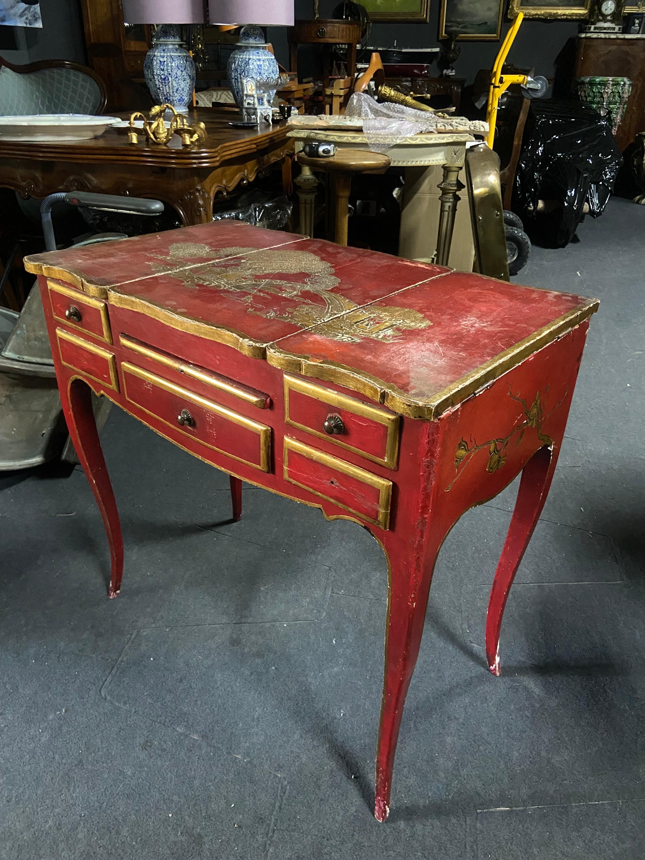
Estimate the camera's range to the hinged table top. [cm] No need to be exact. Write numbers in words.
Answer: One hundred thirty-two centimetres
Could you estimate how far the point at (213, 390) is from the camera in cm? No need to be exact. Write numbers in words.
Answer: One hundred thirty-one centimetres
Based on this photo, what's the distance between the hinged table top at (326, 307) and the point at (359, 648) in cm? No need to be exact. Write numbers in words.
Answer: Seventy-three centimetres
